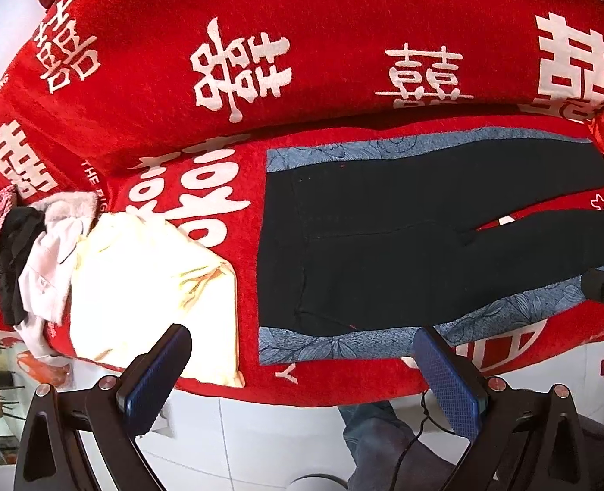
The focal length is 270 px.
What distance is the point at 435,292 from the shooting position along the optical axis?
31.5 cm

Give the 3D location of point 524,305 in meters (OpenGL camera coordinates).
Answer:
(0.327, -0.087, -0.281)

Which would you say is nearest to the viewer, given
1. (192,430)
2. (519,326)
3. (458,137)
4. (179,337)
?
(179,337)

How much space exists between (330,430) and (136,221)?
2.687 feet

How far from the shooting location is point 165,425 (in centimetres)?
79.3

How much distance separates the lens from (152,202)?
0.53 m

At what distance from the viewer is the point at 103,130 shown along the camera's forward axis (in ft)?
1.49

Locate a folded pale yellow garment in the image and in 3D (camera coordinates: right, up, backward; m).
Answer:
(148, 287), at (-0.281, -0.076, -0.423)

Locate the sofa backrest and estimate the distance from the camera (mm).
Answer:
(342,42), 348 mm

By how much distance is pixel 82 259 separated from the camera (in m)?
0.54

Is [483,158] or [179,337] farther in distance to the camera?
[483,158]

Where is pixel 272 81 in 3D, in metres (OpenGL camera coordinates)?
(-0.051, 0.283, -0.396)

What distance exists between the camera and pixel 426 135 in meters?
0.42

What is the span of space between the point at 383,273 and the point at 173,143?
0.50m

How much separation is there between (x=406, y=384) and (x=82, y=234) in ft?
2.86

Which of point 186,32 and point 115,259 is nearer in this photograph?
point 186,32

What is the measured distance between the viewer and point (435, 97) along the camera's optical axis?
386 millimetres

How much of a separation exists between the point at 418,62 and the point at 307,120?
0.24 m

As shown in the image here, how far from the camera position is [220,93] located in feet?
1.34
